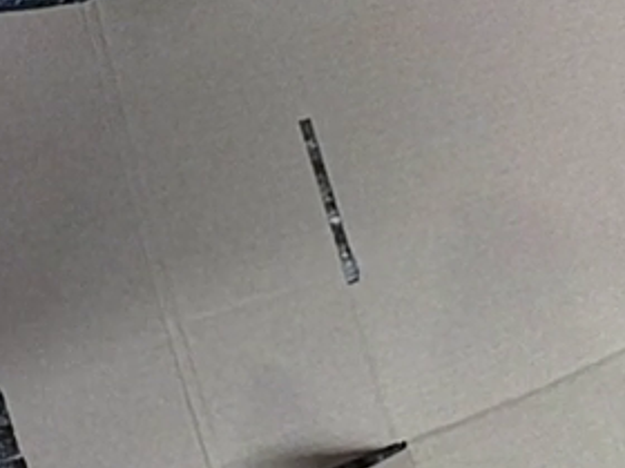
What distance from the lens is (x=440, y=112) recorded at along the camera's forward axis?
278 millimetres

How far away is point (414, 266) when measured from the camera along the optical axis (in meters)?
0.272

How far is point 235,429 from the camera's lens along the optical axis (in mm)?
257

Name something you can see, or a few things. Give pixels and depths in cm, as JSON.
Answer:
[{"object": "paper box", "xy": [492, 108], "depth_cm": 28.2}]

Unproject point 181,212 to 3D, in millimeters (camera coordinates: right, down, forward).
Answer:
(-44, -7, 258)

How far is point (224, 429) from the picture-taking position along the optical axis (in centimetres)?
25.6

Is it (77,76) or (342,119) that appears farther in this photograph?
(342,119)

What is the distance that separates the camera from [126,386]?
9.86 inches

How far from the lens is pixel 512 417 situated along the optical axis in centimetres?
27.5

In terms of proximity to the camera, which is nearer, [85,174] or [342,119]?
[85,174]

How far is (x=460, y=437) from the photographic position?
10.66 inches

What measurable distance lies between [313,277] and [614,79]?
0.487ft

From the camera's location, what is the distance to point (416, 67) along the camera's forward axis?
0.278 m

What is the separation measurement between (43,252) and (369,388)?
12.1 cm

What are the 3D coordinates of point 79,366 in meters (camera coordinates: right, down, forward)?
(-0.077, 0.046, 0.247)

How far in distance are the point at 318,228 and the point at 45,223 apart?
0.093 m

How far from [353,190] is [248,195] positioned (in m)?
0.037

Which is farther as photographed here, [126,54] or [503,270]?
[503,270]
